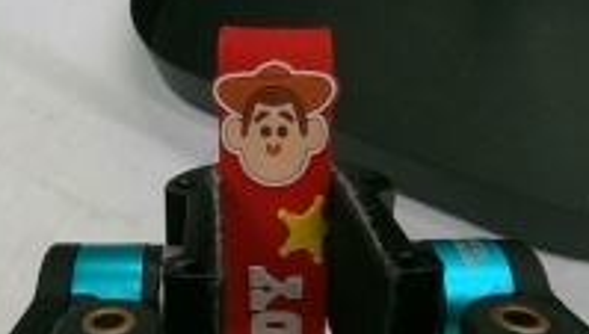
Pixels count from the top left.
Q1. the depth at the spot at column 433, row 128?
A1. 271 mm.

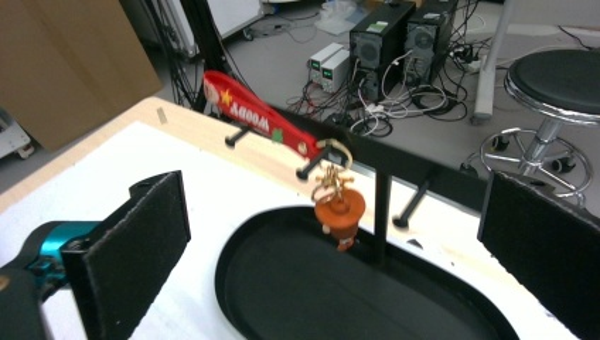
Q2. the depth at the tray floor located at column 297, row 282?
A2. 333 mm.

